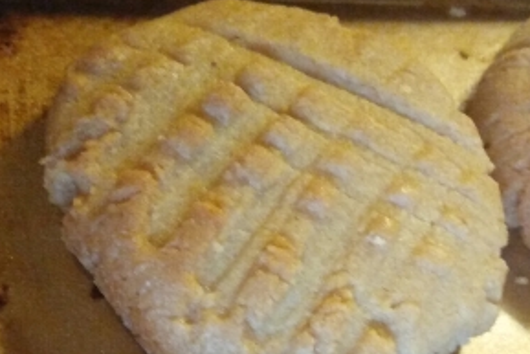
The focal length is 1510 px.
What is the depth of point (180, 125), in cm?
20.6
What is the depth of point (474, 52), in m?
0.249
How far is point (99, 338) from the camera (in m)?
0.207
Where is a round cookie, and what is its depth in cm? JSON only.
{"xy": [276, 200], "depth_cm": 20.3}
